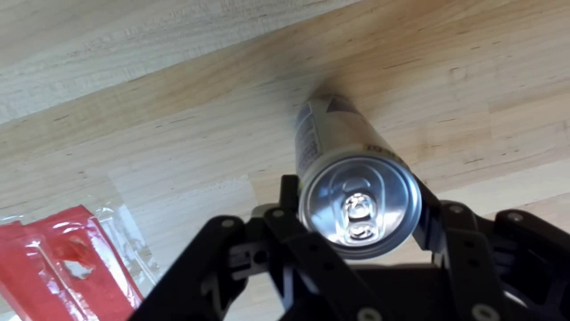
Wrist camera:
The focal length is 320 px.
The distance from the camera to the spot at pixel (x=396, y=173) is 13.7 cm.
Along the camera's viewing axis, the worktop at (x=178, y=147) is 26.8 cm out.
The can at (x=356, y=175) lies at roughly 13.9 cm from the camera.
